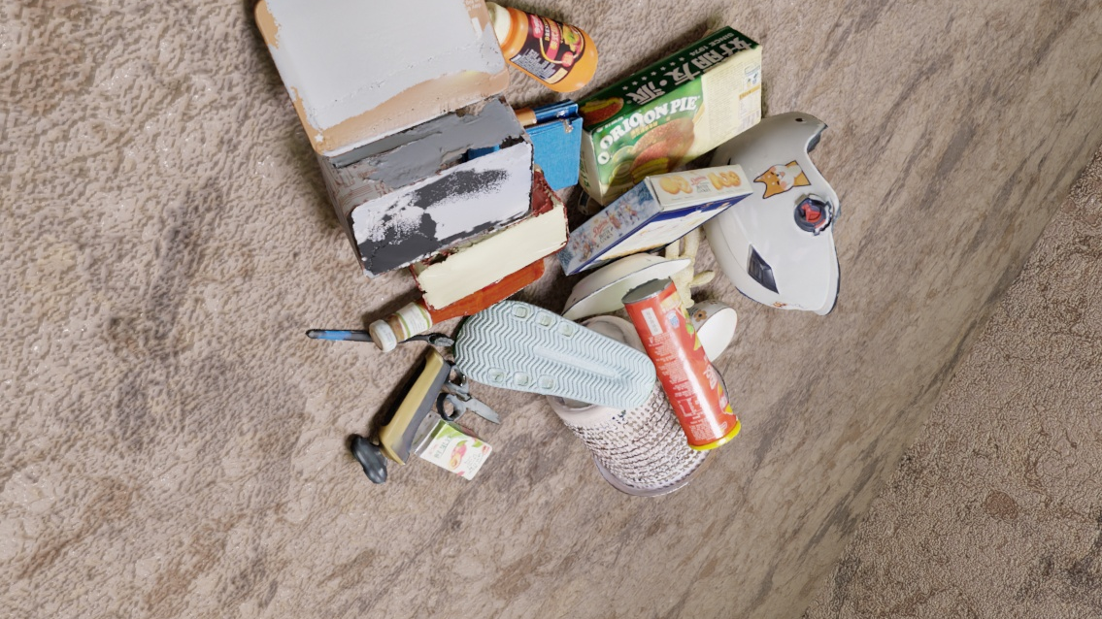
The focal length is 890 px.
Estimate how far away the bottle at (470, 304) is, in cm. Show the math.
Edge pixels: (372, 339), (545, 262)
Physical size parallel to the image plane ~ 20.8 cm
Size in pixels = sqrt((545 - 372)**2 + (339 - 262)**2) = 189 px
Depth = focal length * physical size / size in pixels = 890 * 20.8 / 189 = 97.9 cm
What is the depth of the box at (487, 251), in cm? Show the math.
Edge pixels: (426, 304), (560, 198)
Physical size parallel to the image plane ~ 17.5 cm
Size in pixels = sqrt((560 - 426)**2 + (304 - 198)**2) = 171 px
Depth = focal length * physical size / size in pixels = 890 * 17.5 / 171 = 91.1 cm
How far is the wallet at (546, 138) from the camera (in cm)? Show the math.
Edge pixels: (467, 153), (580, 152)
Physical size parallel to the image plane ~ 12.0 cm
Size in pixels = sqrt((580 - 467)**2 + (153 - 152)**2) = 113 px
Depth = focal length * physical size / size in pixels = 890 * 12.0 / 113 = 94.5 cm
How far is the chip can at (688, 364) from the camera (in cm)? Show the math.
Edge pixels: (644, 283), (721, 445)
Physical size parallel to the image plane ~ 22.3 cm
Size in pixels = sqrt((721 - 644)**2 + (445 - 283)**2) = 179 px
Depth = focal length * physical size / size in pixels = 890 * 22.3 / 179 = 110.9 cm
